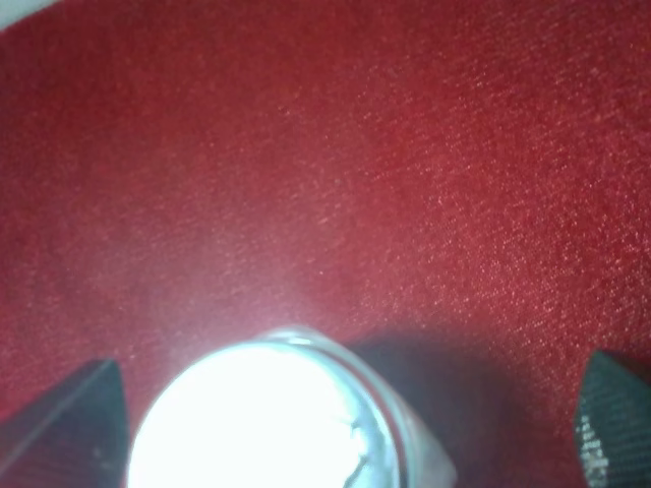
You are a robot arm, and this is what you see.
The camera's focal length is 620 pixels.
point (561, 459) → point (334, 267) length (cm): 6.9
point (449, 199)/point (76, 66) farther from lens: point (76, 66)
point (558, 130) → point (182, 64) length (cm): 10.8
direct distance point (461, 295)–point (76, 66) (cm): 13.2
